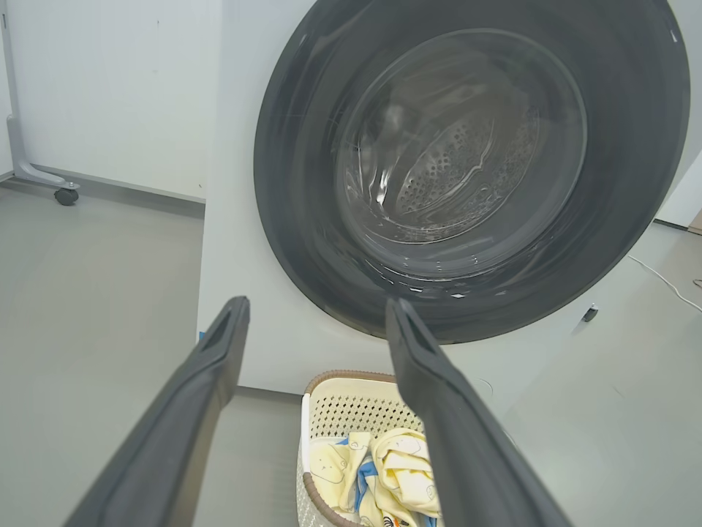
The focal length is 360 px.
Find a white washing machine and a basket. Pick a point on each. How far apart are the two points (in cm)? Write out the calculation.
White washing machine: at (453, 140), depth ~ 44.5 cm
Basket: at (353, 403), depth ~ 56.3 cm
Gap in the image plane ~ 39.2 cm
Depth gap = 56.3 - 44.5 = 11.8 cm
Total distance = sqrt(gap in the image plane**2 + depth gap**2) = sqrt(39.2**2 + 11.8**2) = 40.9 cm
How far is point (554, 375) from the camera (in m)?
0.88
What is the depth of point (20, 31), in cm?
86.6
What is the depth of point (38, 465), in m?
0.46
